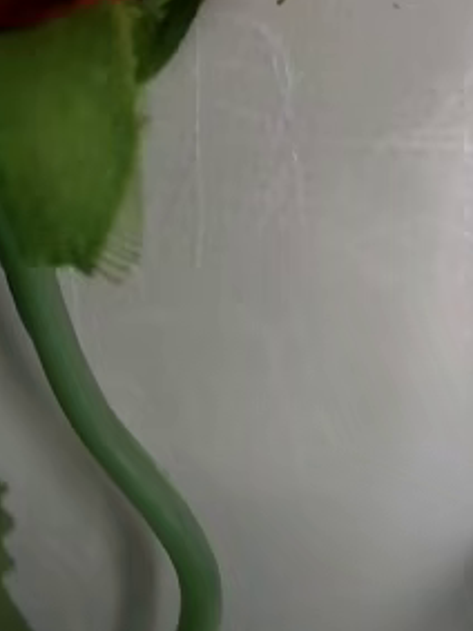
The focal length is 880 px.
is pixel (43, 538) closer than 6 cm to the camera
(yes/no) No.
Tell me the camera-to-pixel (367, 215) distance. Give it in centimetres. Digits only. 10.9
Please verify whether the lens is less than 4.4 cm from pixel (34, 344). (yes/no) No.
